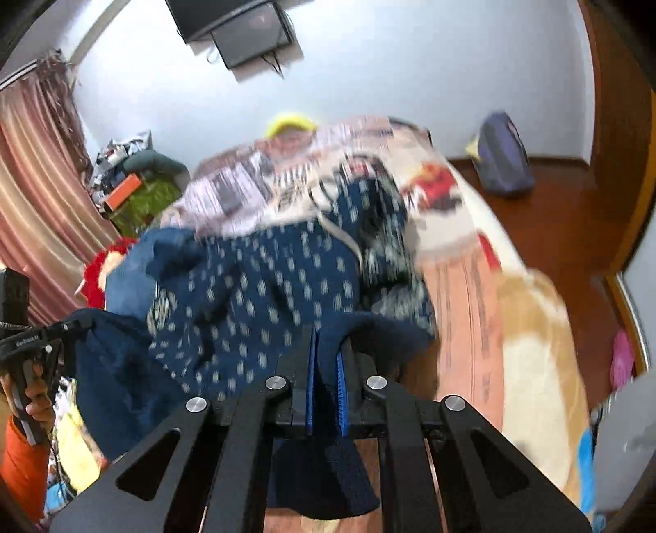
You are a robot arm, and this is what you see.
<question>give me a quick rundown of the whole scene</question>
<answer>It's a room with a bed covered in printed bedding, and a black gripper in the foreground is over a pile of clothes on it. There's a striped curtain on the left with a heap of stuff next to it, and a bag on the floor near the far wall. Part of another gripper and an orange sleeve show at the left edge.</answer>
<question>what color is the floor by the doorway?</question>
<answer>The floor there is reddish brown.</answer>
<question>Estimate the true distance between the purple backpack at 504,156 and the navy patterned garment at 270,287. In centimetres, please.</question>
<answer>134.7</answer>
<question>Is it more than 12 cm from the camera to the spot at 265,284?</question>
<answer>Yes</answer>
